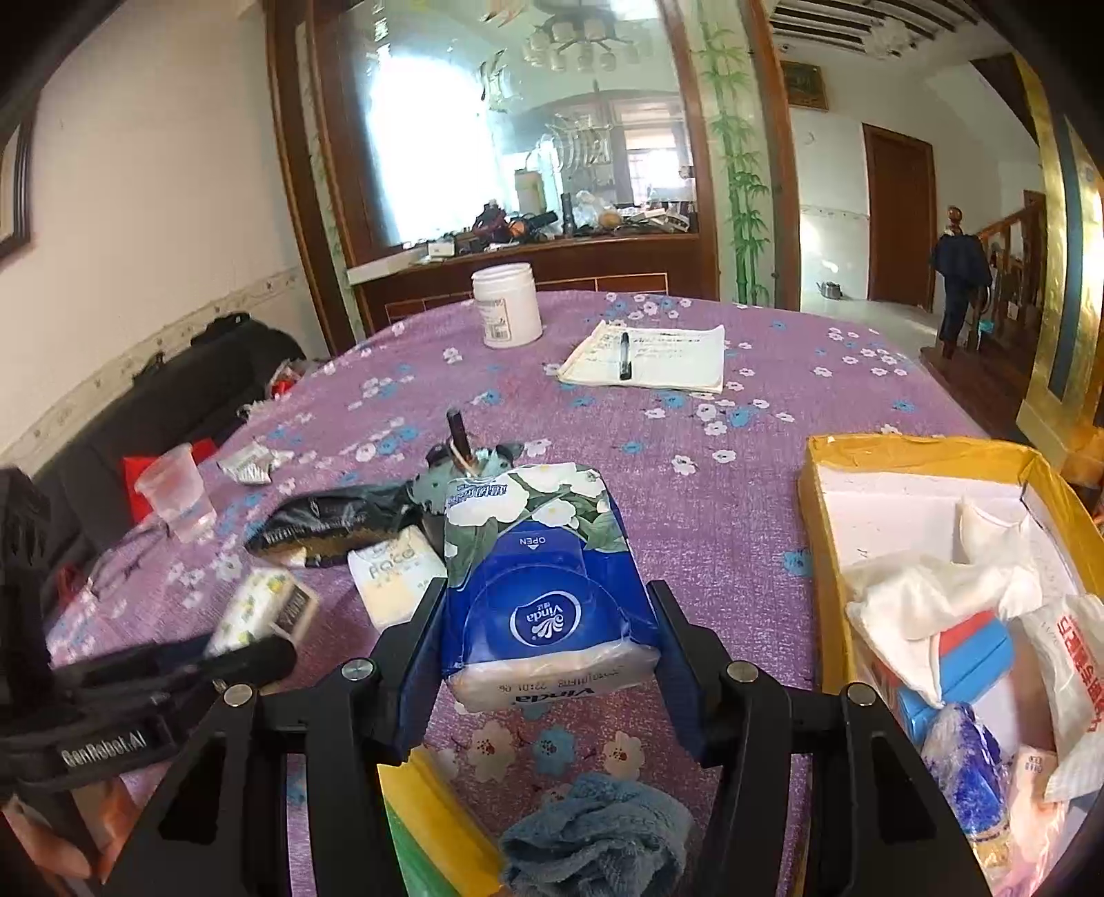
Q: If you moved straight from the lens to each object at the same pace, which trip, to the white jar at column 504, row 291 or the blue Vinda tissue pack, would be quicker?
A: the blue Vinda tissue pack
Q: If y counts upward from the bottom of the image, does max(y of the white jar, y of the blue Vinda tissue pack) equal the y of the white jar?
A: yes
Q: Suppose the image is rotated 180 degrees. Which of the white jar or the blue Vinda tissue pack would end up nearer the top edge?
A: the blue Vinda tissue pack
